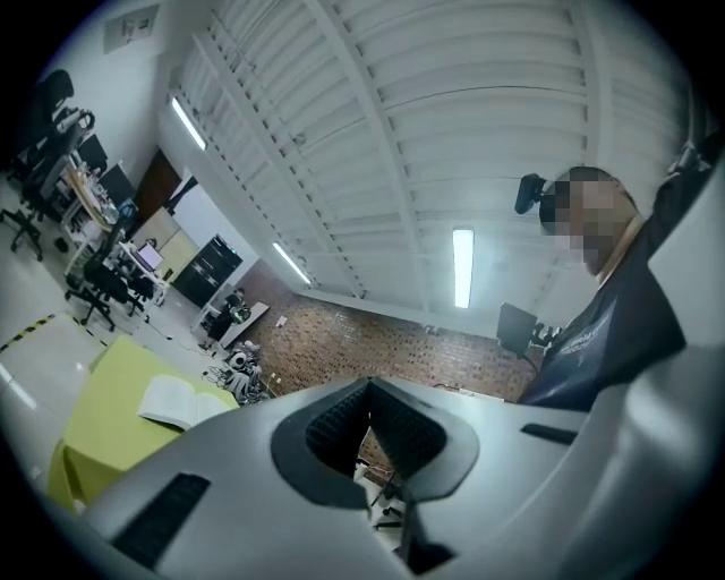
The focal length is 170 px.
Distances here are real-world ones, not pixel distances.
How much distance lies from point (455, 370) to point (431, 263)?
5.186 feet

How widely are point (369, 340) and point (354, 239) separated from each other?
1767 mm

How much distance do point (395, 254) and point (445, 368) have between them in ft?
5.92

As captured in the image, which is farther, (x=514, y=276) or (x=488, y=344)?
(x=488, y=344)

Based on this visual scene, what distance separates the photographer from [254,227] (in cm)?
338.2

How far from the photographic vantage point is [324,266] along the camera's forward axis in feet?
12.41

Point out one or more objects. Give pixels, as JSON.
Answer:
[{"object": "book", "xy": [179, 402]}]

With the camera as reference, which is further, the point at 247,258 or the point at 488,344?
the point at 247,258

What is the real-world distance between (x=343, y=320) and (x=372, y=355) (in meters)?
1.06

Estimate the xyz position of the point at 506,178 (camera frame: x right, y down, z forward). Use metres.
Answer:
(1.218, -0.980, 1.085)

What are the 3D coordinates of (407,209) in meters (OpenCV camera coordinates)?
(0.416, -0.842, 1.645)

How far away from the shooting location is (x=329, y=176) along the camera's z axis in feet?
6.18

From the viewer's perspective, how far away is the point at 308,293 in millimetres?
4600

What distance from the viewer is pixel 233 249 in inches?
276.18

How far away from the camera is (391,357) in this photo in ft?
8.74

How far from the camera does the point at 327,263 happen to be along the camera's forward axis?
3585 mm

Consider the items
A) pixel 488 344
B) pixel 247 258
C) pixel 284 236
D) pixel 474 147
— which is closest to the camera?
pixel 474 147

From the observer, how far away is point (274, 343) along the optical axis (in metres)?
3.84
